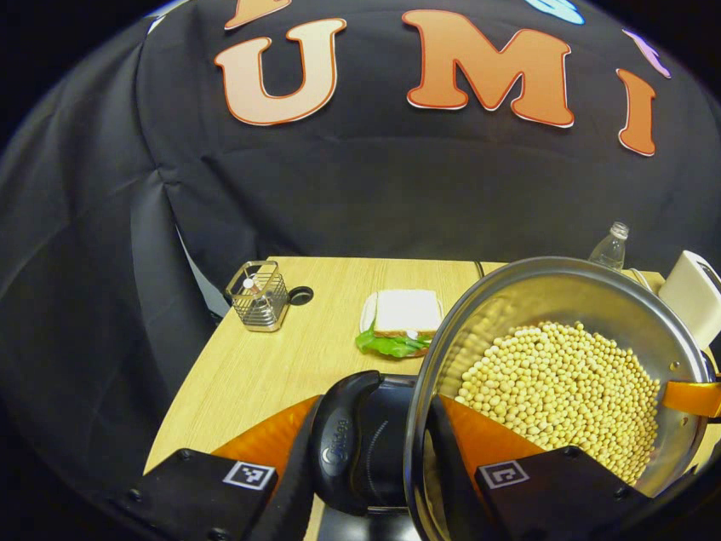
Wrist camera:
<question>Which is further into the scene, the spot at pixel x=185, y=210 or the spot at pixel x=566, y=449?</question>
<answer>the spot at pixel x=185, y=210</answer>
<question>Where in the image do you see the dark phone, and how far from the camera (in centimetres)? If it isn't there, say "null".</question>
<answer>null</answer>
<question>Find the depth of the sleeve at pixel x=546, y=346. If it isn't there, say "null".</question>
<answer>null</answer>
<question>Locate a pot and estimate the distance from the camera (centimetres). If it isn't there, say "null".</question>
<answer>x=562, y=313, 20.3 cm</answer>
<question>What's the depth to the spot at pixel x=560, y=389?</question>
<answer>approximately 15.7 cm</answer>
